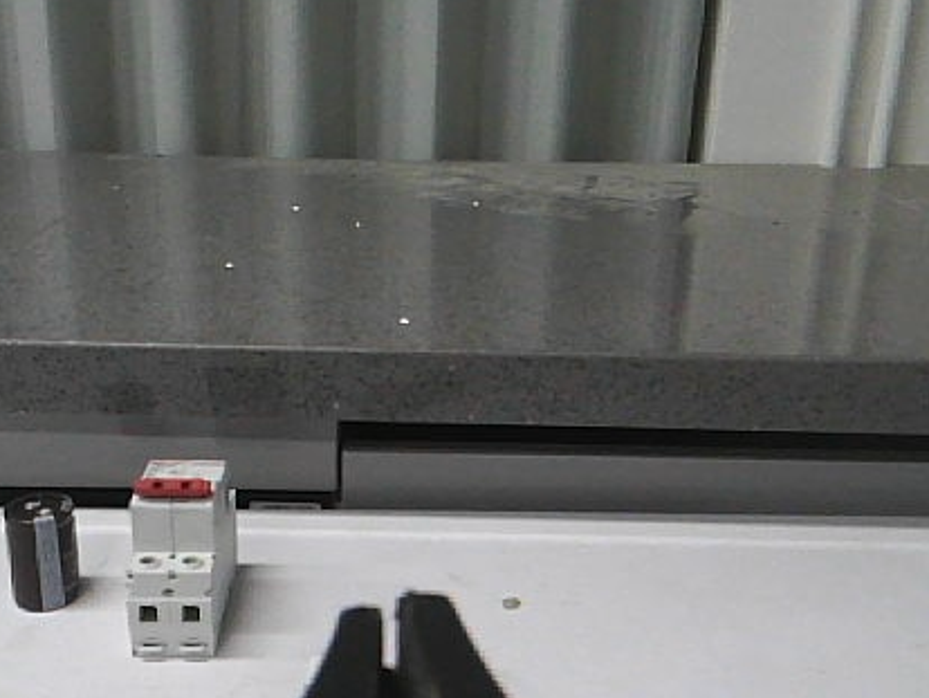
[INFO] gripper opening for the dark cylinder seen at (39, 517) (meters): 0.028
